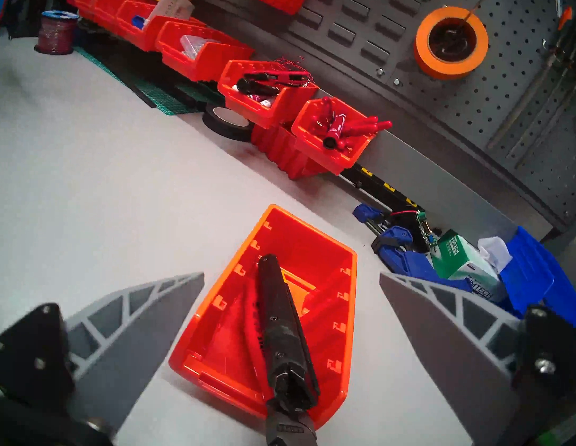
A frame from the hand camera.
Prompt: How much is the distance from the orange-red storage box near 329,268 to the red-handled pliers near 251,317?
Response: approximately 10.2 cm

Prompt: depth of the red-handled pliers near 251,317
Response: approximately 21.4 cm

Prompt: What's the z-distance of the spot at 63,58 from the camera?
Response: approximately 43.4 cm

